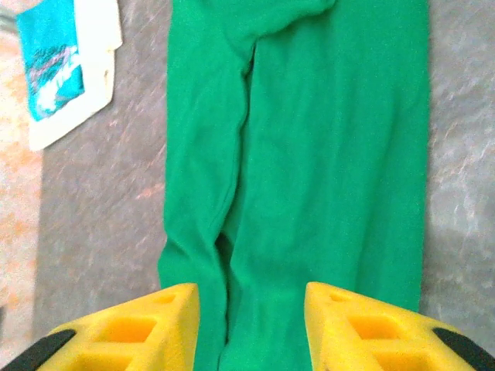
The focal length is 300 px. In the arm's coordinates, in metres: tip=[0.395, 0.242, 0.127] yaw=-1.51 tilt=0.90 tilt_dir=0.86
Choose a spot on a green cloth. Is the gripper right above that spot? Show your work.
Green cloth: at (309, 154)
Spot straight below the gripper: (372, 262)
Offset right in the picture ≈ -0.037 m
Offset up in the picture ≈ 0.066 m
Picture right, in the arm's axes = (cos(yaw), sin(yaw)) = (cos(-1.51), sin(-1.51)) = (0.061, -0.998)
Picture up, in the arm's axes = (-sin(yaw), cos(yaw)) = (0.998, 0.061)
Move = offset right × picture right + offset up × picture up = -0.037 × (0.061, -0.998) + 0.066 × (0.998, 0.061) = (0.064, 0.041) m
Goal = tip + move = (0.395, 0.242) + (0.064, 0.041) = (0.459, 0.283) m
Distance to move = √(0.064² + 0.041²) = 0.076 m
Lined up (within 0.02 m)? 0.076 ≥ 0.02, so no
